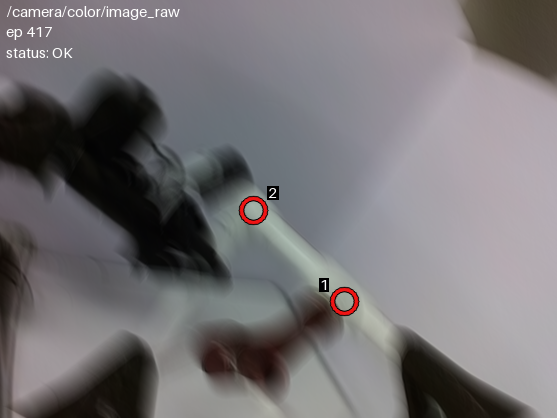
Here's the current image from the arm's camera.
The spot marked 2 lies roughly 19.7 cm from the fingertips.
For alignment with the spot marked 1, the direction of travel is right.
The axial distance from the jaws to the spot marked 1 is 10.6 cm.
